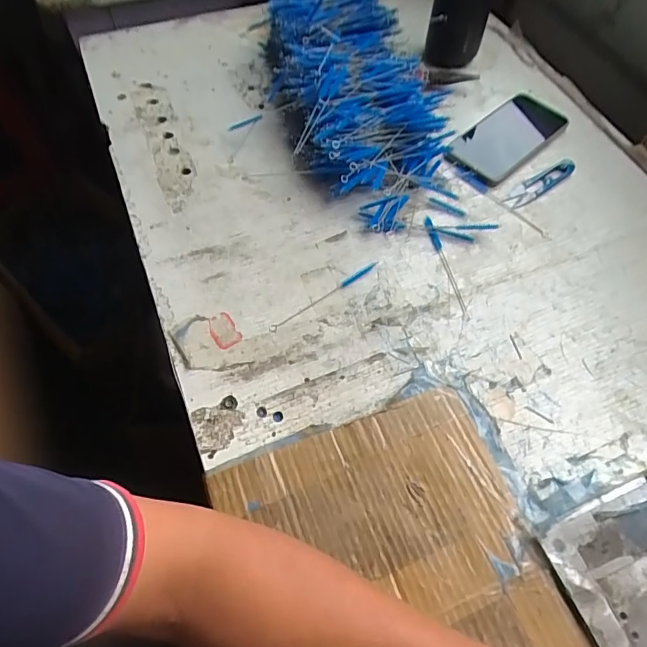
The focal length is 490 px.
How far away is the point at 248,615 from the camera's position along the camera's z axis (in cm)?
28.0

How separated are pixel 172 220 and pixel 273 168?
12.5 centimetres

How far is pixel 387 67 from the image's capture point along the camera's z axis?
56.2cm

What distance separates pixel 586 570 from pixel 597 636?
0.133 feet

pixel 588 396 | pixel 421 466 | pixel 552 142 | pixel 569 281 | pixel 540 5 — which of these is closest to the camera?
pixel 421 466

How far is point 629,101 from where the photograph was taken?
33.05 inches

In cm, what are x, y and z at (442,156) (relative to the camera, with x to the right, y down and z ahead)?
(13.5, -18.9, 55.2)

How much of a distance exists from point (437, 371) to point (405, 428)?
2.57 inches

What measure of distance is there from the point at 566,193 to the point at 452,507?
392mm

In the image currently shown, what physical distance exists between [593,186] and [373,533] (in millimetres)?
463

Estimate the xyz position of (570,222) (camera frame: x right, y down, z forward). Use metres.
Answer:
(0.272, -0.111, 0.533)

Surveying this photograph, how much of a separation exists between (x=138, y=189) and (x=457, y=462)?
0.432m

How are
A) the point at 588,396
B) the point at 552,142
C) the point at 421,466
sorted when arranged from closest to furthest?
the point at 421,466
the point at 588,396
the point at 552,142

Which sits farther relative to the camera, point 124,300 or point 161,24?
point 124,300

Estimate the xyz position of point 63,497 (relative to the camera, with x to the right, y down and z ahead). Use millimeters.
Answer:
(-134, 90, 251)

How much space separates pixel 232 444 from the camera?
0.398m

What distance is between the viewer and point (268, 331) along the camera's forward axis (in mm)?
452

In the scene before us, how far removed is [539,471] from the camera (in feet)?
1.299

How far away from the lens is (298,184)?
21.09 inches

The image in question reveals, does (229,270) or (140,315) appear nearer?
(229,270)

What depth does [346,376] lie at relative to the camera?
1.416ft

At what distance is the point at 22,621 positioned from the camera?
0.217 metres
